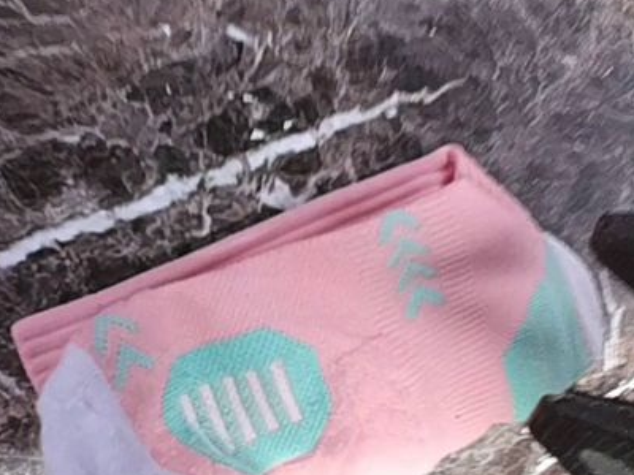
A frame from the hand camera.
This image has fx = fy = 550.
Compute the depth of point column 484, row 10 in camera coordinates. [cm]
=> 20.7
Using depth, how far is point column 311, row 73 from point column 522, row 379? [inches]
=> 4.8
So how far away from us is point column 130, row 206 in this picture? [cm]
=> 15.3
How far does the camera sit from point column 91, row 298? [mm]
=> 146
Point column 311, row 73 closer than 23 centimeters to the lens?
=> Yes
